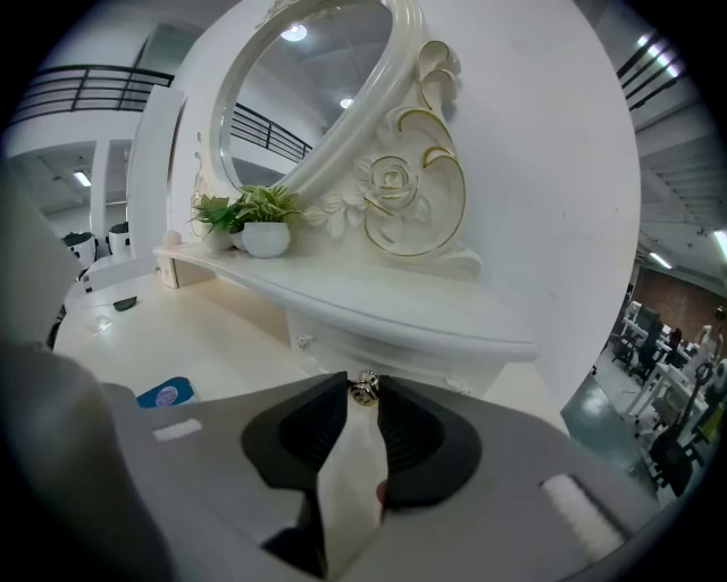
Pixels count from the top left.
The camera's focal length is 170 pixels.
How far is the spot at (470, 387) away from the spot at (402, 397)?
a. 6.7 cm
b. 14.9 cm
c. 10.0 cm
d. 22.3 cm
a.
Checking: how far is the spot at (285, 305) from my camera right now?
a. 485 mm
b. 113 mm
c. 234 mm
b.
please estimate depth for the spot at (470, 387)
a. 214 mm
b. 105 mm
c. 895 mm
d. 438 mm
b.
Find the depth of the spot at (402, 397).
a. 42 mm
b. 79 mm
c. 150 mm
b.
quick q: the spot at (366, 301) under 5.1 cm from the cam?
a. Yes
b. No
b.
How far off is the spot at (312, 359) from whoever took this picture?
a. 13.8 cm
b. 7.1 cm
a.
